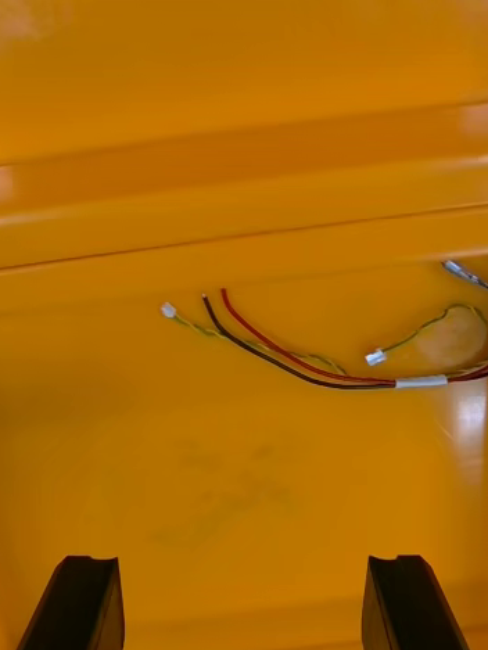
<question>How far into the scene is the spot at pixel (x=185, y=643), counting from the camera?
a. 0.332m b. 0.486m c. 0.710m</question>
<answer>a</answer>
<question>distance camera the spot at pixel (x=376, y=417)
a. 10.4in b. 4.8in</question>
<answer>a</answer>
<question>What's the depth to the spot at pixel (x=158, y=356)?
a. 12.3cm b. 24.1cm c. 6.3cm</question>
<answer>b</answer>
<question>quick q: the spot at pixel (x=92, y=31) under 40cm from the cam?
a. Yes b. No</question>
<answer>a</answer>
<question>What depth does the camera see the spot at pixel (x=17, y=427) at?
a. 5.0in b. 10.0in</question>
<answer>b</answer>
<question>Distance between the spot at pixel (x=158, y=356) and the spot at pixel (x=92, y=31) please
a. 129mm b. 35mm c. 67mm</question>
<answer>a</answer>
